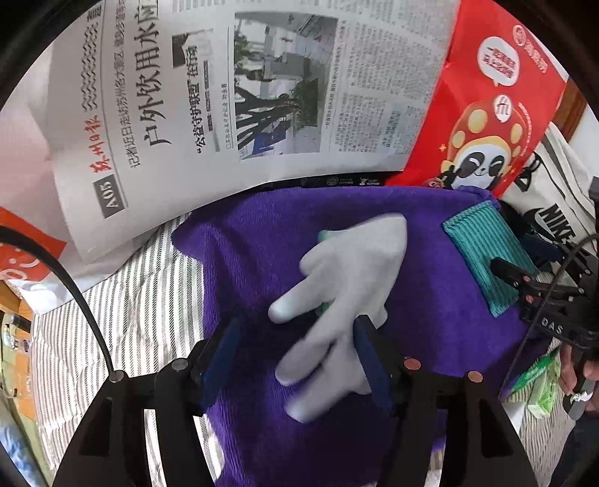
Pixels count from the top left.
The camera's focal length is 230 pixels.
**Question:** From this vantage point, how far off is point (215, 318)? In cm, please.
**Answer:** Approximately 12.4 cm.

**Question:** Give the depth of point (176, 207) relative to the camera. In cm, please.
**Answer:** Around 12.2 cm.

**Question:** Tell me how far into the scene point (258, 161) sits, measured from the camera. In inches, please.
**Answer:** It's roughly 5.9 in from the lens.

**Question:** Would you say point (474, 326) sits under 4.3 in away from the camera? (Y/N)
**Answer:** N

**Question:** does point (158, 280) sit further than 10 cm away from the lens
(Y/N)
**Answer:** Y

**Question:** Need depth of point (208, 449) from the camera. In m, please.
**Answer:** 0.109 m, roughly.

